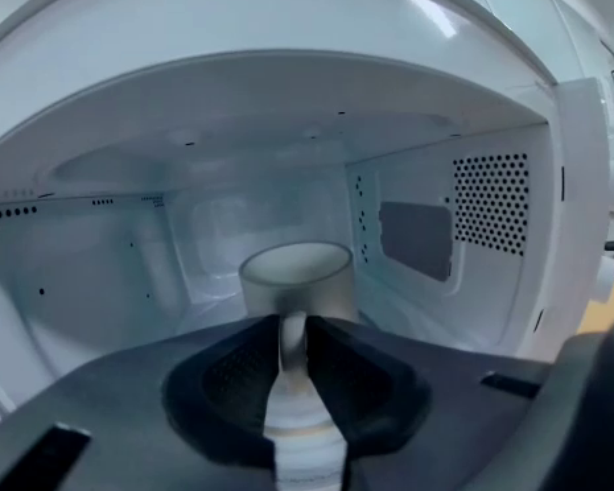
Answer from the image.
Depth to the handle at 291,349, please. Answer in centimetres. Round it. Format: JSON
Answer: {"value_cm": 10}
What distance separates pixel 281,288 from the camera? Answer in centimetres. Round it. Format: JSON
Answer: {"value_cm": 11}
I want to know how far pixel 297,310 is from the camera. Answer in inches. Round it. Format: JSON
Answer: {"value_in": 4}
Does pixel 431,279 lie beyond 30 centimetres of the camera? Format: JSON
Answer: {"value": false}
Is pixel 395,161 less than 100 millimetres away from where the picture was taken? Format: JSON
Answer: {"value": false}
